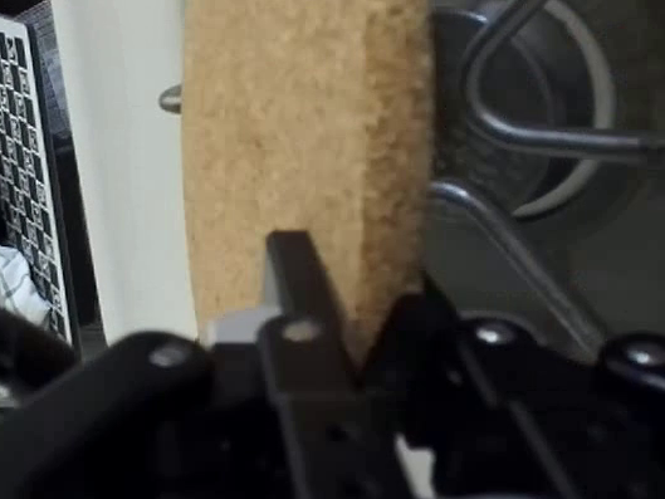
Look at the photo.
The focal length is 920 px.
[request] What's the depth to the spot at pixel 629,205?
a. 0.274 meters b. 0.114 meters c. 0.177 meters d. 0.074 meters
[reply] a
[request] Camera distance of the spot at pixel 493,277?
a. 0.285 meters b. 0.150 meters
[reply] a
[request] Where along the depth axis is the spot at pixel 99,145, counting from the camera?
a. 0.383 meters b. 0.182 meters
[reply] a
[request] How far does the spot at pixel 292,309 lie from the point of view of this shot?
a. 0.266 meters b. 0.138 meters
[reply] b
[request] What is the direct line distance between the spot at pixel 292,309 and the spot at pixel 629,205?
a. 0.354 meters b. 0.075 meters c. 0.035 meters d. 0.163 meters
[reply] d
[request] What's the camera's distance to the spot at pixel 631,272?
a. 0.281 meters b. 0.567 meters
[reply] a
